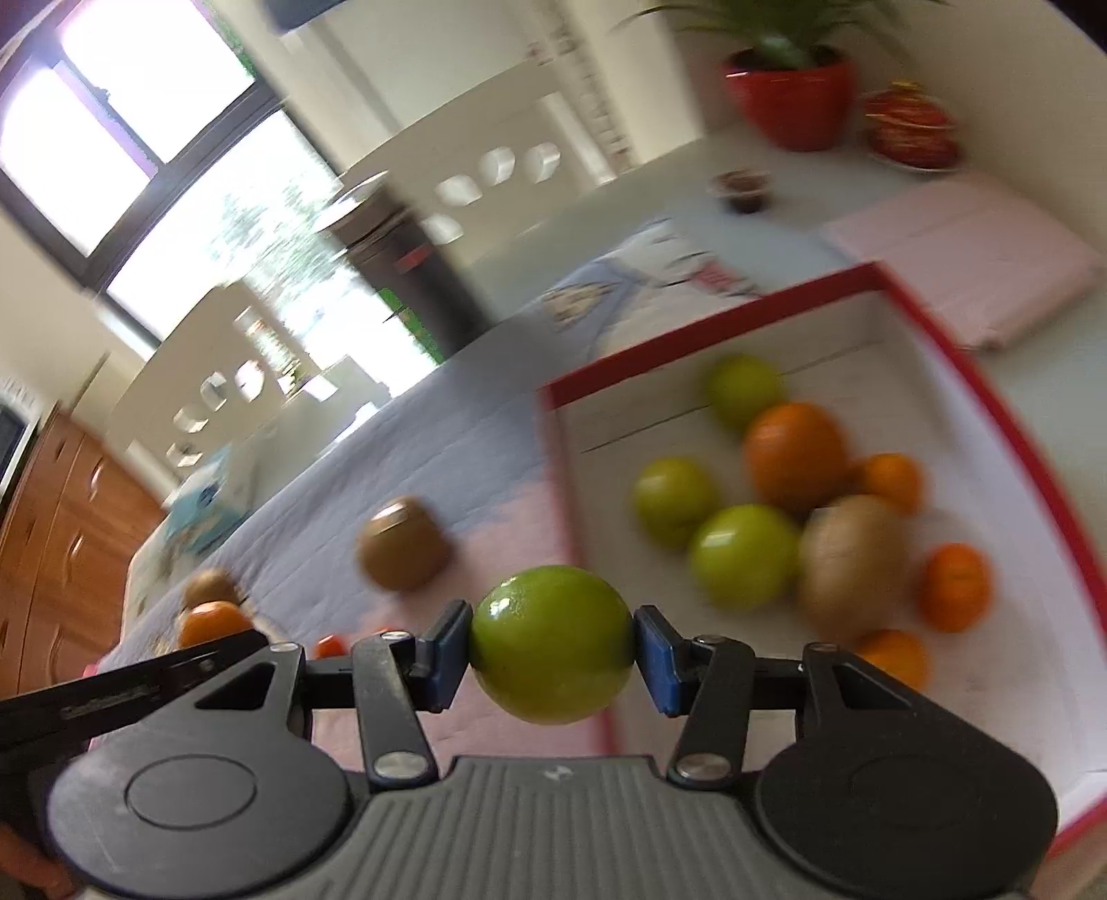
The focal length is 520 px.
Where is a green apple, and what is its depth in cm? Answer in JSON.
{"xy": [551, 635], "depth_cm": 11.4}
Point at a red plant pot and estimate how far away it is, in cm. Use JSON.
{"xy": [801, 111], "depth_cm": 39.1}
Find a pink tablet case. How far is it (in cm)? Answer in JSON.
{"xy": [959, 260], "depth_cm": 28.7}
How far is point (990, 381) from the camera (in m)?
0.248
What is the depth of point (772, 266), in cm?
37.8
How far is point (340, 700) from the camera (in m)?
0.086
